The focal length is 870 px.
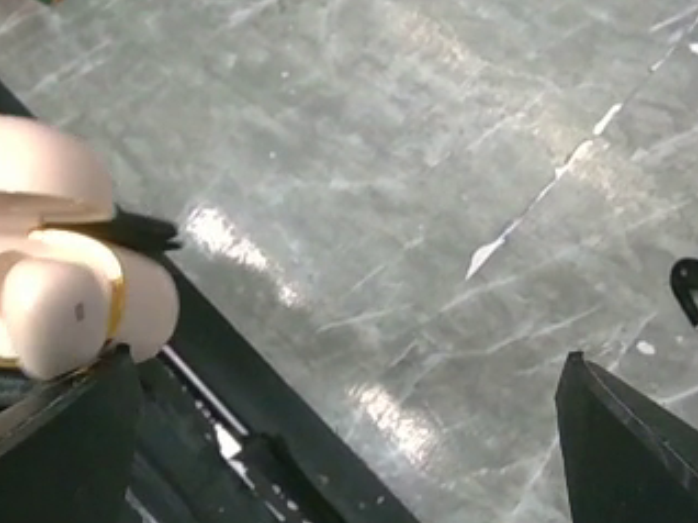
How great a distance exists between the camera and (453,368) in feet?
1.38

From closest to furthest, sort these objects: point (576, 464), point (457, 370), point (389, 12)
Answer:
point (576, 464)
point (457, 370)
point (389, 12)

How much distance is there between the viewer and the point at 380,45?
453 mm

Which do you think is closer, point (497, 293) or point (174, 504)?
point (497, 293)

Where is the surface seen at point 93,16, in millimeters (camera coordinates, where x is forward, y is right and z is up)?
(517, -152, 145)

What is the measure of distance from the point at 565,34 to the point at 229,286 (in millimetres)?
216

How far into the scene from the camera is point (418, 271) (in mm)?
431

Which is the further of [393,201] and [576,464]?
[393,201]

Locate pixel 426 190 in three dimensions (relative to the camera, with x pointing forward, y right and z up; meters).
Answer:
(0.435, 0.039, 0.036)

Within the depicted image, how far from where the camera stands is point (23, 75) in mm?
529

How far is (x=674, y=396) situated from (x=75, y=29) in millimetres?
393

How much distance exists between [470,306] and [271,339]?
0.351 ft

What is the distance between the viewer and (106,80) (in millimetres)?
507

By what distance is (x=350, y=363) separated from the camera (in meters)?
0.44

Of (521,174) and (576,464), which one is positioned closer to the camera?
(576,464)

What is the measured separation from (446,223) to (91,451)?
0.32 meters

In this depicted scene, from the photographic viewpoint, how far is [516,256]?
0.42 m

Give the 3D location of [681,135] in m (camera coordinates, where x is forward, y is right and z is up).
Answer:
(0.398, 0.155, 0.059)

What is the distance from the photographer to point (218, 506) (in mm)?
449

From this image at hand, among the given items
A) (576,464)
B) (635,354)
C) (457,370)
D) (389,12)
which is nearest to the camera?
(576,464)

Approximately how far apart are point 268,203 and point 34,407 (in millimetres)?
350

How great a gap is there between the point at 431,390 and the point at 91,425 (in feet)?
1.00

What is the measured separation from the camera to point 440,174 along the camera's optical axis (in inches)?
17.08
